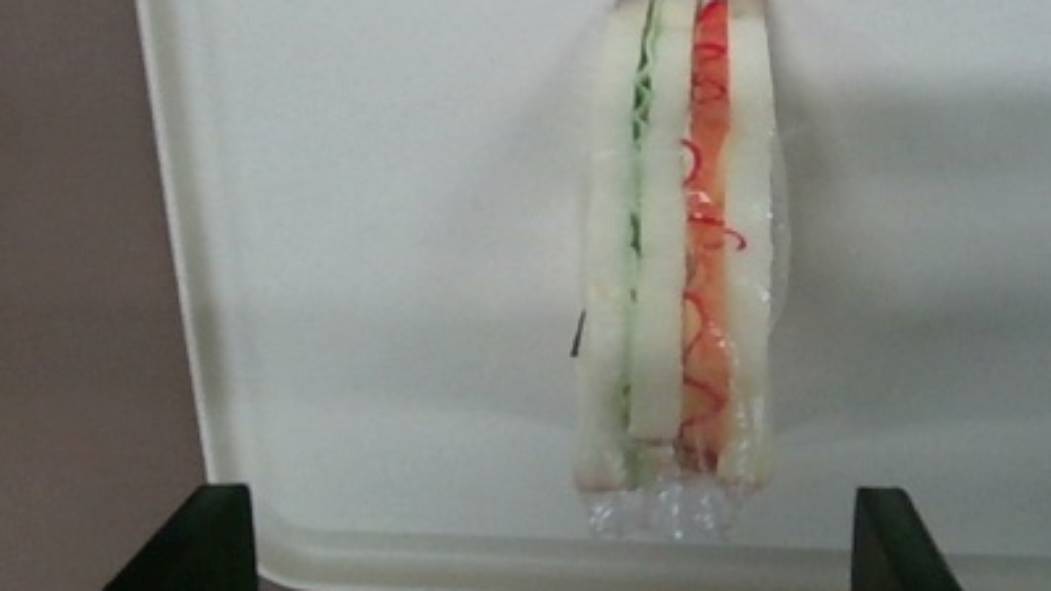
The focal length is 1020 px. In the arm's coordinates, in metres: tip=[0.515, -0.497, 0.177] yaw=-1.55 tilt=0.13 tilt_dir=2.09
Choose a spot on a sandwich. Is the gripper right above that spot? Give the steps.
Sandwich: pixel (679, 266)
Where the gripper would land: (629, 296)
Offset right in the picture ~ 0.012 m
Offset up in the picture ~ 0.006 m
Picture right, in the arm's axes = (cos(yaw), sin(yaw)) = (cos(-1.55), sin(-1.55)) = (0.021, -1.000)
Picture up, in the arm's axes = (-sin(yaw), cos(yaw)) = (1.000, 0.021)
Move = offset right * picture right + offset up * picture up = 0.012 * (0.021, -1.000) + 0.006 * (1.000, 0.021) = (0.006, -0.012) m
Target = tip + move = (0.515, -0.497) + (0.006, -0.012) = (0.521, -0.509) m
Distance to move = sqrt(0.006**2 + (-0.012)**2) = 0.013 m
Lined up (within 0.02 m)? 0.013 < 0.02, so yes
